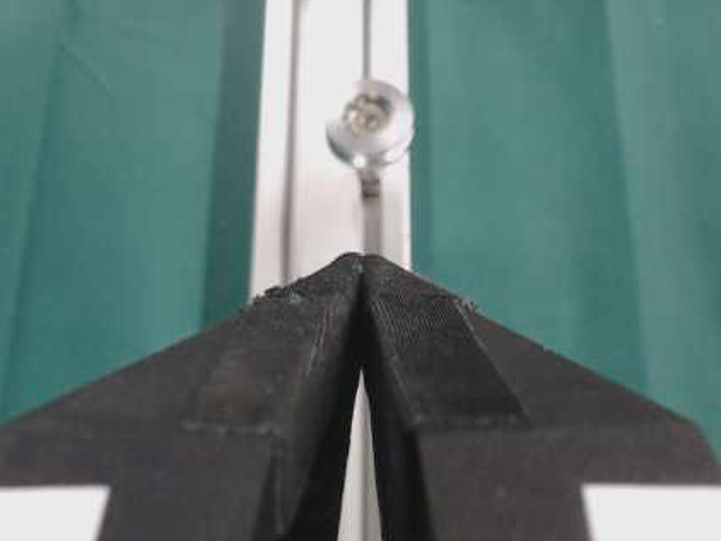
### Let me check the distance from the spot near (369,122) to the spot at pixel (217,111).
10.4 cm

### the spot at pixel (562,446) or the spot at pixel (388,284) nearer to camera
the spot at pixel (562,446)

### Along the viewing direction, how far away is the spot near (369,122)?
39.7 cm

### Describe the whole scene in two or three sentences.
Two dark gripper fingers reach in from the bottom of the view, with their tips close together. Beyond them, a pale strip with a groove runs up the middle between green panels. A shiny round metallic piece sits on the strip, past the fingertips.

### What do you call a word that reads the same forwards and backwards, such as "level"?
It is called a palindrome.

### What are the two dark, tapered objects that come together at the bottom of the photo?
They are the fingers of a gripper.

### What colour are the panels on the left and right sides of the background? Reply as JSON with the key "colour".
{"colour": "green"}

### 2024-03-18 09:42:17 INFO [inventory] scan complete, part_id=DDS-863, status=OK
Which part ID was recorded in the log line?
The part ID recorded was DDS-863.

